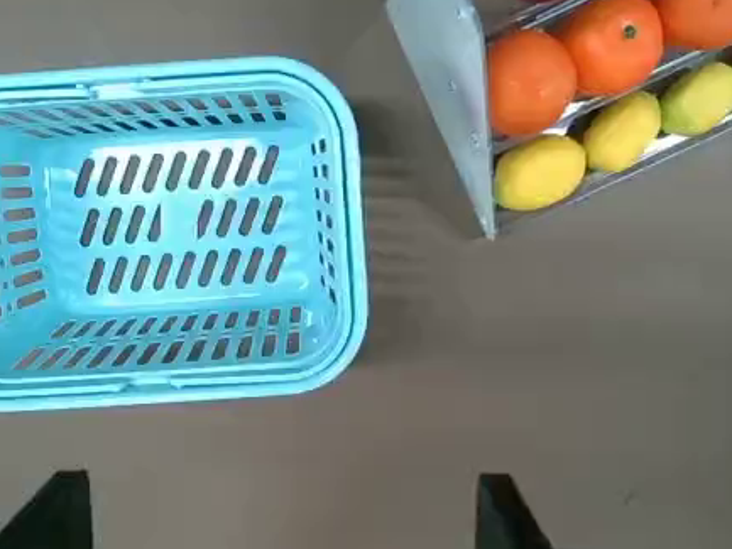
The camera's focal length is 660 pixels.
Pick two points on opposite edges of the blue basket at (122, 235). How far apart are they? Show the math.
Actual span ≈ 23.0 cm
Edges: (116, 69), (136, 402)
Apparent span = sqrt((136 - 116)^2 + (402 - 69)^2) = 334 px
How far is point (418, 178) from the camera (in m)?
0.623
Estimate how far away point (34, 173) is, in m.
0.602
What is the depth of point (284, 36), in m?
0.601
